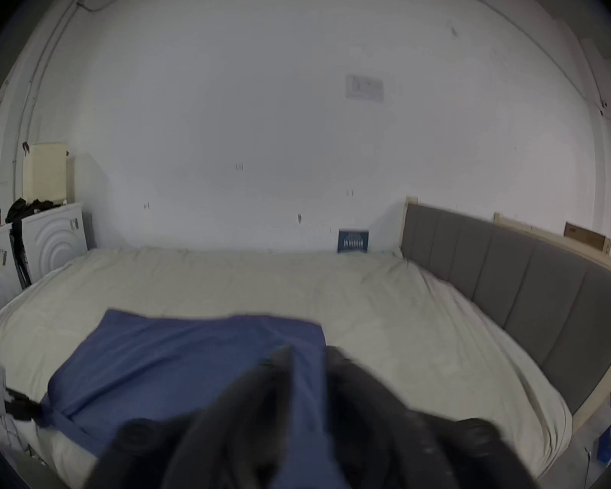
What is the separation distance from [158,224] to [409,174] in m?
1.56

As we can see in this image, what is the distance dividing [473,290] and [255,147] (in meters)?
1.18

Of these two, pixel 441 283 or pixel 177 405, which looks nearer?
pixel 177 405

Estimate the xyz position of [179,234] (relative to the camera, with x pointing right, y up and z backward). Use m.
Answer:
(-0.772, 0.066, -1.190)

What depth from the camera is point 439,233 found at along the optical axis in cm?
77.1

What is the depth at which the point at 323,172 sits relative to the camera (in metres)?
1.13

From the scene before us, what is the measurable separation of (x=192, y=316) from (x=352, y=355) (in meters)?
0.44

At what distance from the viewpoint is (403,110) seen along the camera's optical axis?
103.6 cm

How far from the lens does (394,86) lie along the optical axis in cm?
99.4

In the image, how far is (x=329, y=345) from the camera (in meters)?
0.46

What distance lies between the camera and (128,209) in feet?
3.72

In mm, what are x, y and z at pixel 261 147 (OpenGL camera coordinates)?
(-239, 527, -1085)

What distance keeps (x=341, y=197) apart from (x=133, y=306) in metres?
1.08

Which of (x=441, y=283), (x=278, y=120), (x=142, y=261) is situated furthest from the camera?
(x=278, y=120)

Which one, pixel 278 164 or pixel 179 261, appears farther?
pixel 278 164

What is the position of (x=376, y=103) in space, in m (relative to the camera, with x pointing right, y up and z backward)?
(0.394, 0.807, -1.028)

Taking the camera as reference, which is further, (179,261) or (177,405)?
(179,261)

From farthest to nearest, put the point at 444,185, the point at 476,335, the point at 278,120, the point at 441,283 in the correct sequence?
the point at 444,185
the point at 278,120
the point at 441,283
the point at 476,335

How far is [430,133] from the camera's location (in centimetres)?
106.8

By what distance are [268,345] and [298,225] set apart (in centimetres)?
83.9

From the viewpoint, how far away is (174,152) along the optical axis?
106.4cm

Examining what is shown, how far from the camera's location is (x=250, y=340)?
44.6 centimetres

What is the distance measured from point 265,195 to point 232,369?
93.8 centimetres
